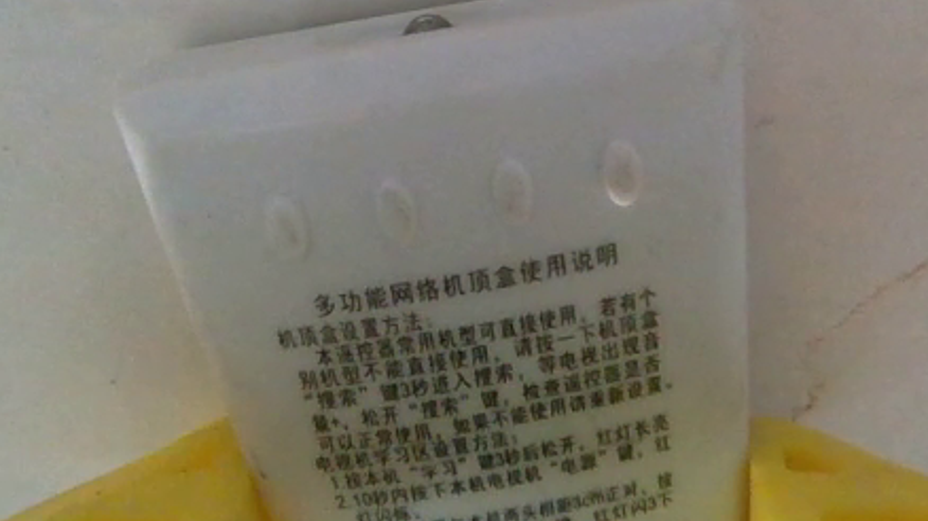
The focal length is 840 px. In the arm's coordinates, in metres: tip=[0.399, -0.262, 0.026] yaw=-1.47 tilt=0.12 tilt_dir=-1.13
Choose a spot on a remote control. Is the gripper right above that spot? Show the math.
Remote control: at (458, 284)
Spot straight below the gripper: (515, 467)
Offset right in the picture: about -0.006 m
Offset up in the picture: about 0.034 m
Picture right, in the arm's axes = (cos(yaw), sin(yaw)) = (cos(-1.47), sin(-1.47)) = (0.101, -0.995)
Picture up, in the arm's axes = (-sin(yaw), cos(yaw)) = (0.995, 0.101)
Move = offset right * picture right + offset up * picture up = -0.006 * (0.101, -0.995) + 0.034 * (0.995, 0.101) = (0.033, 0.009) m
Goal = tip + move = (0.399, -0.262) + (0.033, 0.009) = (0.432, -0.253) m
Length of the move = sqrt(0.033^2 + 0.009^2) = 0.034 m
Lined up (within 0.02 m)? 0.034 >= 0.02, so no
